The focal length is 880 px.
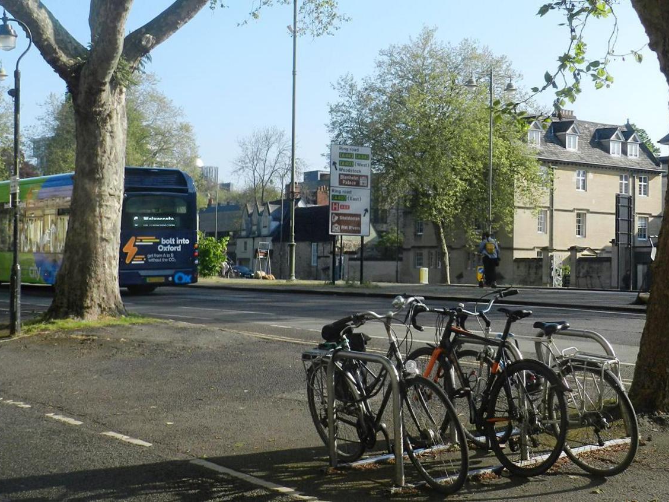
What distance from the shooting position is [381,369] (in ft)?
19.3

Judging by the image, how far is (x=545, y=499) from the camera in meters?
5.29

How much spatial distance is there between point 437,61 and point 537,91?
46550 millimetres

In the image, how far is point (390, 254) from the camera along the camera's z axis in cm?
7286

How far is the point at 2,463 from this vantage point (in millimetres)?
6190

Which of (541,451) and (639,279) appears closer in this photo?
(541,451)

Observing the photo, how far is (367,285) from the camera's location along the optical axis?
34.0 metres

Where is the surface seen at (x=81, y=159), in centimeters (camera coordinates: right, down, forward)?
(-420, -152, 1476)

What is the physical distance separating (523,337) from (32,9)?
33.8 ft

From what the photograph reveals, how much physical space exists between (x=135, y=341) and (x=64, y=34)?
17.7ft

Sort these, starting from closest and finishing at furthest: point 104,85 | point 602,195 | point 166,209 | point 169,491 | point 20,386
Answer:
1. point 169,491
2. point 20,386
3. point 104,85
4. point 166,209
5. point 602,195

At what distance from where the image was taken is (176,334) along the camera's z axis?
13.5m

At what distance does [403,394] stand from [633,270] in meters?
46.7

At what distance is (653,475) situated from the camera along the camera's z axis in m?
5.82

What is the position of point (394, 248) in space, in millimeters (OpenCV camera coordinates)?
(4968, -220, 72787)

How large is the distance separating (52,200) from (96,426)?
20.0m

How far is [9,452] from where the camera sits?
6.51 metres

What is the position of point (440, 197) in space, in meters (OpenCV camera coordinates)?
(6.27, -3.18, 52.19)

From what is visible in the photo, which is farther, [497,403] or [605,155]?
[605,155]

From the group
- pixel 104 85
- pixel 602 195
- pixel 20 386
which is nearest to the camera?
pixel 20 386

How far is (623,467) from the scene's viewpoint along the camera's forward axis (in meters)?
5.67

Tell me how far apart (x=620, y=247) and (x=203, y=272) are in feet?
78.4

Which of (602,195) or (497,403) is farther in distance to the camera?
(602,195)
